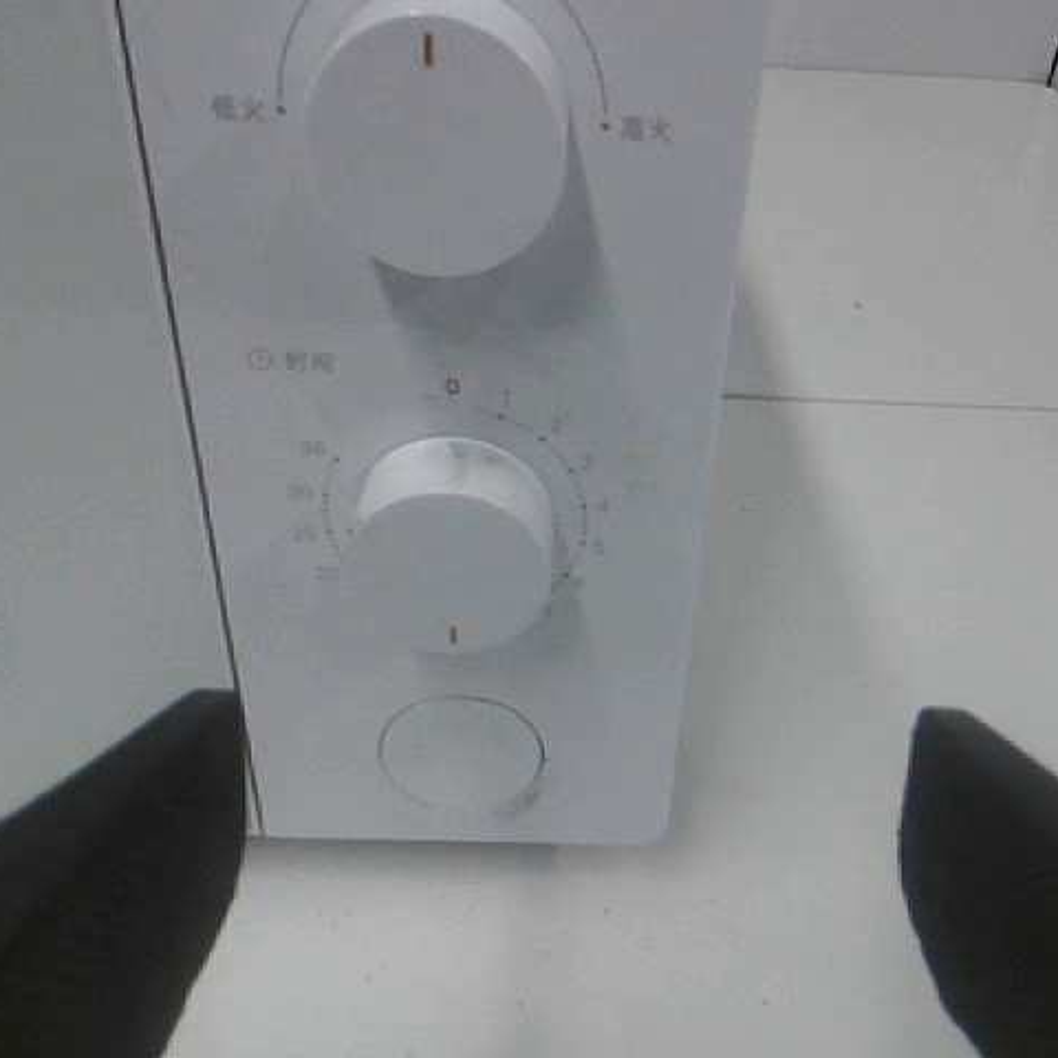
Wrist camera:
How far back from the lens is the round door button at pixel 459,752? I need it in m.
About 0.240 m.
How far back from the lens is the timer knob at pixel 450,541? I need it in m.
About 0.188 m.
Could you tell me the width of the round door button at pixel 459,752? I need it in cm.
About 3.5 cm.
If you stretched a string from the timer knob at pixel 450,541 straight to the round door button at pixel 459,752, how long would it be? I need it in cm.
About 7.1 cm.
